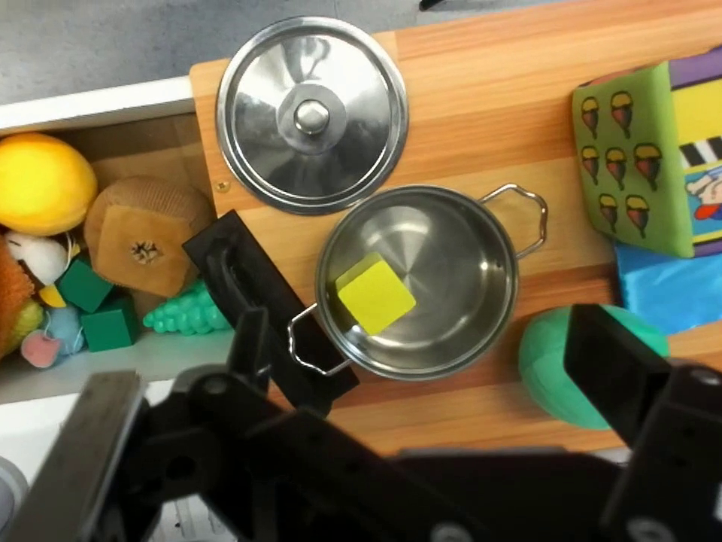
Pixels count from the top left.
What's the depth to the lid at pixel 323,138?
The camera is 29.9 centimeters from the lid at pixel 323,138.

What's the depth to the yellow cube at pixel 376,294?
The camera is 29.4 centimeters from the yellow cube at pixel 376,294.

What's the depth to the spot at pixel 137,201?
The camera is 33.1 centimeters from the spot at pixel 137,201.

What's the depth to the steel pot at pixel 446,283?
The camera is 32.0 centimeters from the steel pot at pixel 446,283.

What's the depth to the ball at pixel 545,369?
The camera is 29.8 centimeters from the ball at pixel 545,369.

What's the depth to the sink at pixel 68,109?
The camera is 29.4 centimeters from the sink at pixel 68,109.

